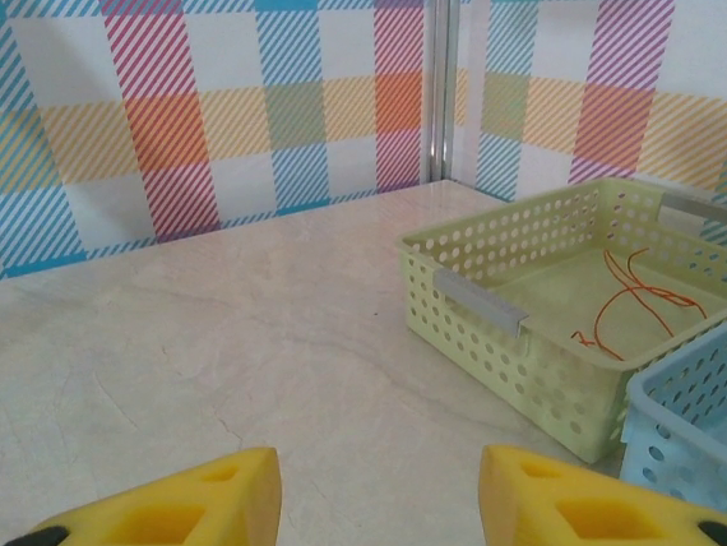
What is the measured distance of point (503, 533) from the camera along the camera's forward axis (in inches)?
3.03

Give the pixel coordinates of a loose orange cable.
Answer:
(630,287)

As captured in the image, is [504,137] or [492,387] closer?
[492,387]

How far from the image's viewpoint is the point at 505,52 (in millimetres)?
689

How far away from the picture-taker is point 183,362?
0.403m

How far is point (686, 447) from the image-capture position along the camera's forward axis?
21.5 centimetres

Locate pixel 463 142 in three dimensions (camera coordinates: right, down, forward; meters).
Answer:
(0.161, -0.210, 0.808)

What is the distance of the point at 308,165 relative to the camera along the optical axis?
2.456 ft

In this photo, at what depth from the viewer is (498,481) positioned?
0.079 meters

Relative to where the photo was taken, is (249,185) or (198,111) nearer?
(198,111)

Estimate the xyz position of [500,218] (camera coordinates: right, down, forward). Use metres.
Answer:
(0.126, -0.050, 0.460)

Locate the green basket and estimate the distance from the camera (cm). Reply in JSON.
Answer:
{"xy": [480, 301], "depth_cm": 31.6}

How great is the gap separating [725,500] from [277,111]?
64.2cm

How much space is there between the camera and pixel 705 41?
475 mm

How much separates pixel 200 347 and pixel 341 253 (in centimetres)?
21.0

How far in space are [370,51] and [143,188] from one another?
1.214 ft

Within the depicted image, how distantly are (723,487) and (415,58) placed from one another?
27.94 inches

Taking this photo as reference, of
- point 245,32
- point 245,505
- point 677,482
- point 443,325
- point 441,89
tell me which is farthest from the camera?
point 441,89

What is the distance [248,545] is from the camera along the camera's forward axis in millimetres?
72
